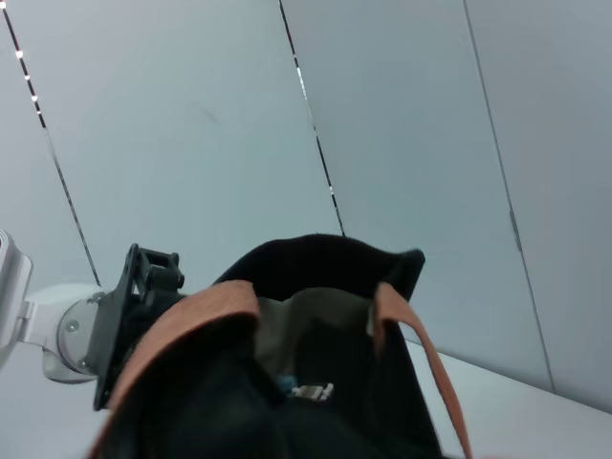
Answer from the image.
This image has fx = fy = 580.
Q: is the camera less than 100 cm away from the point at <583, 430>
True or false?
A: true
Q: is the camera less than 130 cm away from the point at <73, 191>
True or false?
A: true
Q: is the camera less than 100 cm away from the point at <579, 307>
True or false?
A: true
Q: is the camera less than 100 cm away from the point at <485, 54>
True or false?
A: true
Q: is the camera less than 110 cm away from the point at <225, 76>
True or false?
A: true
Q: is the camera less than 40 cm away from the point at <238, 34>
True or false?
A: false
